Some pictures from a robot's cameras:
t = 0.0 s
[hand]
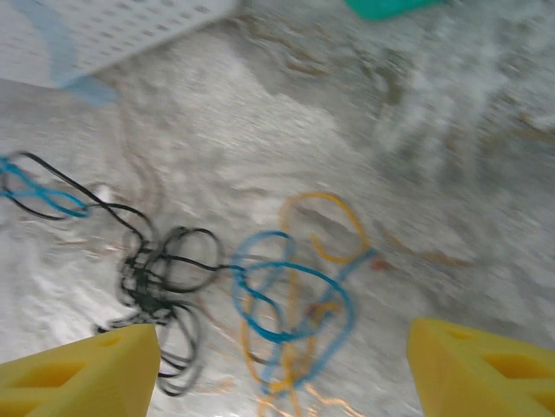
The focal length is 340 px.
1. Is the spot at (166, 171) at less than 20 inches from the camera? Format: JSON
{"result": true}
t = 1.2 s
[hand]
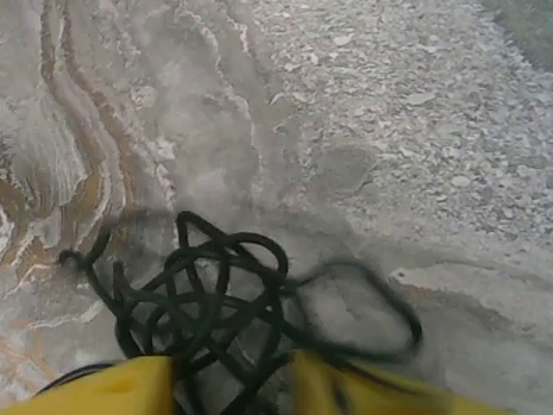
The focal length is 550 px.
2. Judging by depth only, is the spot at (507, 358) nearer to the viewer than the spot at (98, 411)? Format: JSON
{"result": false}
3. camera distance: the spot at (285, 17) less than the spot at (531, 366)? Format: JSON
{"result": false}
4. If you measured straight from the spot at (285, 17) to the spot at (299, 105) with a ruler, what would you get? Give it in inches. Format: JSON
{"result_in": 1.0}
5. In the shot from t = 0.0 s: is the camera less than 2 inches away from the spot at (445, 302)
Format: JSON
{"result": false}
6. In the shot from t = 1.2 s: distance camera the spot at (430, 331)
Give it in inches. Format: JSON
{"result_in": 4.2}
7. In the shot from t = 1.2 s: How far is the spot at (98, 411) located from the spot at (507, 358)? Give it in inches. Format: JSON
{"result_in": 2.8}
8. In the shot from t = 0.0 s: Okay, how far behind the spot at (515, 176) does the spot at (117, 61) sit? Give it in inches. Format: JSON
{"result_in": 4.5}
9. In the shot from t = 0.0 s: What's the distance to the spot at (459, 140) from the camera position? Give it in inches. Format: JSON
{"result_in": 5.6}
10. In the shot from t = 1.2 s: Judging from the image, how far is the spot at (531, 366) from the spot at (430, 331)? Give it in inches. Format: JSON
{"result_in": 0.7}
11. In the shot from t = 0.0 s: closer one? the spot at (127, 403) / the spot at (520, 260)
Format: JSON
{"result": "spot at (127, 403)"}
